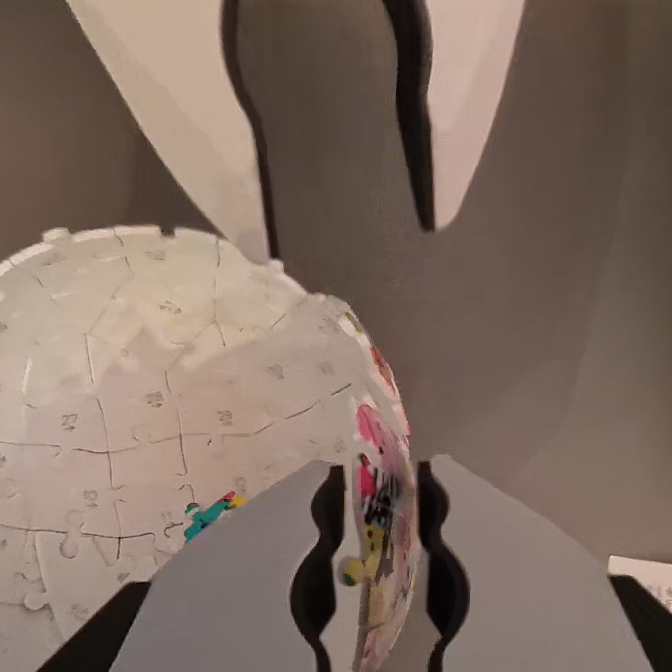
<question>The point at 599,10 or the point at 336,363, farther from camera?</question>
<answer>The point at 599,10.</answer>
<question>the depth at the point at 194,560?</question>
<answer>9.6 cm.</answer>
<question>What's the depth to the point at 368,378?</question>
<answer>14.4 cm.</answer>
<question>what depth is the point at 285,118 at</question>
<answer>29.1 cm.</answer>
